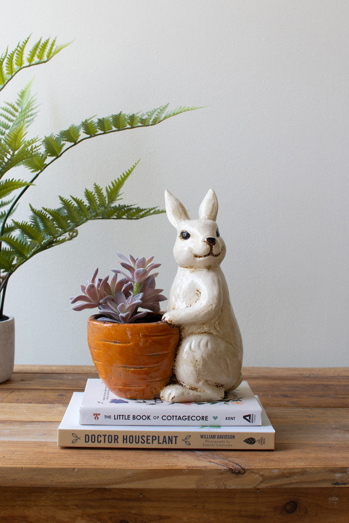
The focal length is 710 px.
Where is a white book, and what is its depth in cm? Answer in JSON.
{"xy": [161, 434], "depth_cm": 69.8}
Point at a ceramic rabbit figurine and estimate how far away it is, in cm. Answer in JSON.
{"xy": [201, 308], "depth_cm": 71.3}
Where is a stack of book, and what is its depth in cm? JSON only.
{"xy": [165, 421], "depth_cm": 70.9}
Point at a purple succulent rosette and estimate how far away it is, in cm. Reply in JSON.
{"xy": [122, 291], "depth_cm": 76.2}
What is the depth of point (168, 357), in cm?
72.3
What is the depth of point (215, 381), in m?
0.730
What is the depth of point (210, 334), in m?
0.725
